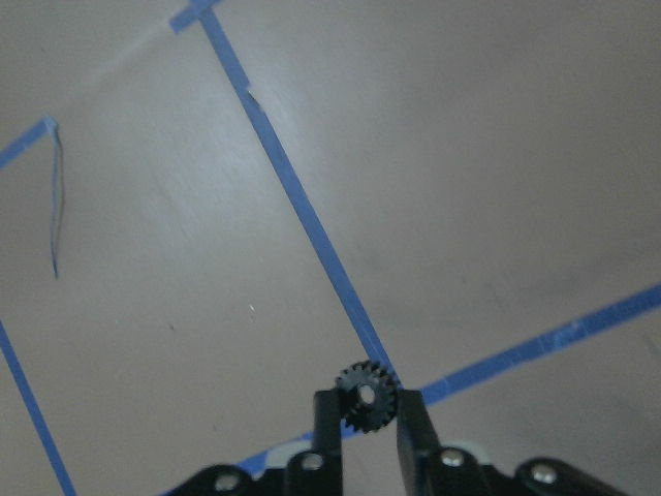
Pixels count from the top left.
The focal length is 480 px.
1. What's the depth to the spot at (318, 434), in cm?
12.9 cm
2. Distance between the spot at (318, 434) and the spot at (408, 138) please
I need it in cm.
16.3 cm
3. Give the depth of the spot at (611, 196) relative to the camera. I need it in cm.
22.1 cm
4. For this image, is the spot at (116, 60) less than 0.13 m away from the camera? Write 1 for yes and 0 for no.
0
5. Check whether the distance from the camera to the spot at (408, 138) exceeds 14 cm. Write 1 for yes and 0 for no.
1
